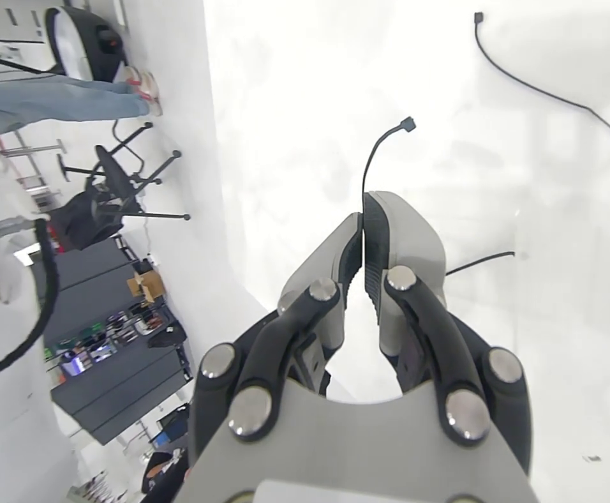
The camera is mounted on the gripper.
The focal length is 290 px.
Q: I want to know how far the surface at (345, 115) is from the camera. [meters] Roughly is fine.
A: 0.21 meters.
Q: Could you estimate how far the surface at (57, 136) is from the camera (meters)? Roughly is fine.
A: 4.05 meters.
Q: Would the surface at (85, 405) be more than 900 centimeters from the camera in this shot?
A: No.
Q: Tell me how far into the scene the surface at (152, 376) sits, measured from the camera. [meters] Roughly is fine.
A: 5.22 meters.
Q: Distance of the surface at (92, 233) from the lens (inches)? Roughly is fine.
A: 97 inches.
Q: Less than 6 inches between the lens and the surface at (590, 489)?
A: No.
